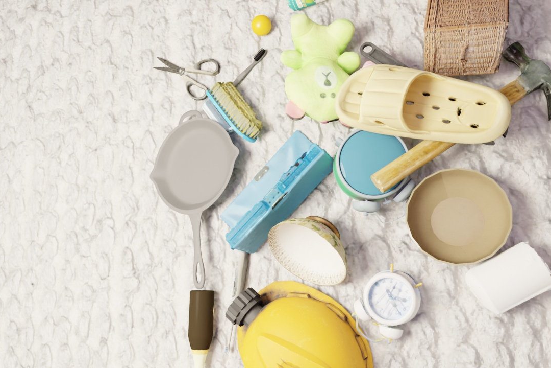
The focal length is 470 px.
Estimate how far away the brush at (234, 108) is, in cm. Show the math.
Edge pixels: (215, 83), (256, 139)
True span parallel to the image plane ≈ 13.5 cm
Span in pixels = √((256 - 215)² + (139 - 83)²) = 69 px
Depth = focal length × true span / span in pixels = 470 × 13.5 / 69 = 92.0 cm
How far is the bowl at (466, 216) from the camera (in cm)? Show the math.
Edge pixels: (406, 216), (512, 216)
True span parallel to the image plane ≈ 16.7 cm
Span in pixels = 512 - 406 = 106 px
Depth = focal length × true span / span in pixels = 470 × 16.7 / 106 = 74.0 cm
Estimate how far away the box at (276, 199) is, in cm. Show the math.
Edge pixels: (321, 147), (229, 246)
True span parallel to the image plane ≈ 24.2 cm
Span in pixels = √((321 - 229)² + (246 - 147)²) = 135 px
Depth = focal length × true span / span in pixels = 470 × 24.2 / 135 = 84.3 cm
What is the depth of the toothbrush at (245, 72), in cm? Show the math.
Edge pixels: (232, 84), (267, 51)
True span parallel to the image plane ≈ 9.8 cm
Span in pixels = √((267 - 232)² + (84 - 51)²) = 48 px
Depth = focal length × true span / span in pixels = 470 × 9.8 / 48 = 96.0 cm
